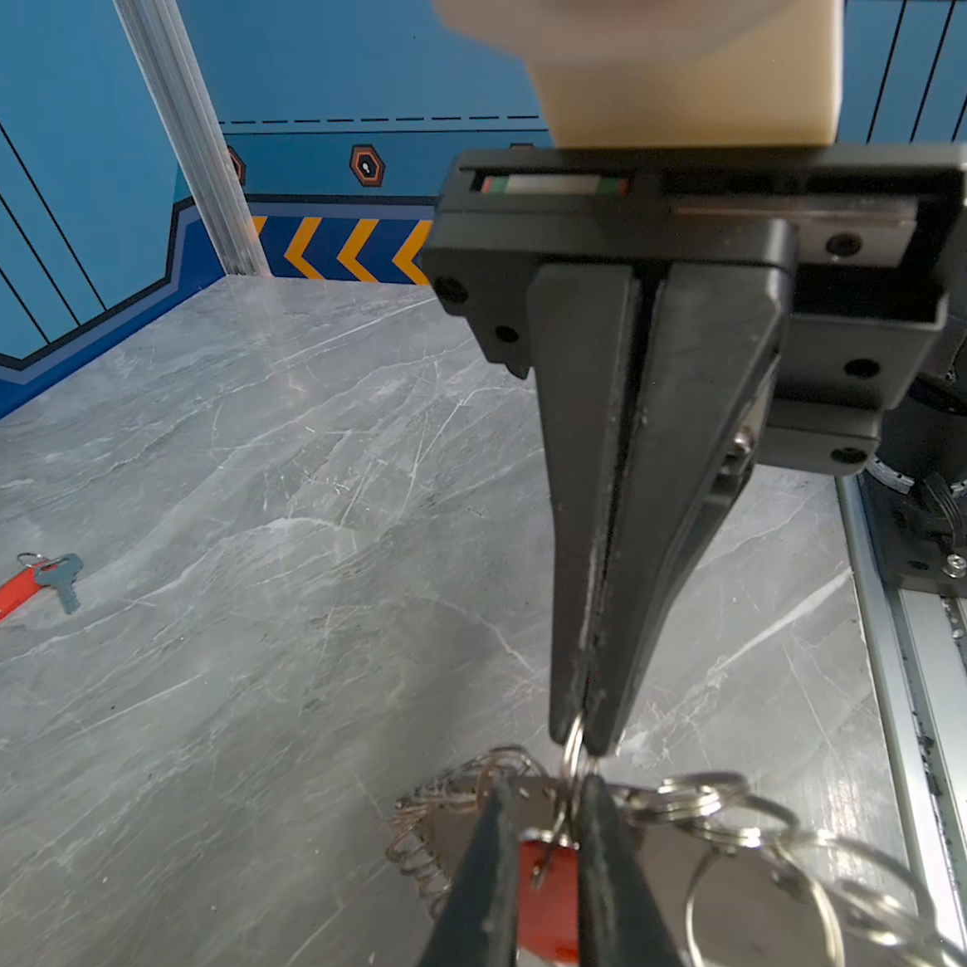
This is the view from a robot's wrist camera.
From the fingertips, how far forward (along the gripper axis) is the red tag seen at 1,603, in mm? Roughly 220 millimeters ahead of the tips.
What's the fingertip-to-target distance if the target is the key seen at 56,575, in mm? Looks like 411 millimeters.
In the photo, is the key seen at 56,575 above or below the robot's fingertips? In the photo, the key seen at 56,575 is above the robot's fingertips.
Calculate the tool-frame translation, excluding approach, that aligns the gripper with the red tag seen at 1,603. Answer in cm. Move the gripper 33.3 centimeters left and 12.6 centimeters down.
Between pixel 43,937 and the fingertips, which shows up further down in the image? Pixel 43,937 is further down in the image.
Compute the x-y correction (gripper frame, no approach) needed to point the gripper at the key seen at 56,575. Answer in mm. The in-plane displacement from the gripper axis to the key seen at 56,575 amounts to 312 millimeters left and 121 millimeters down.
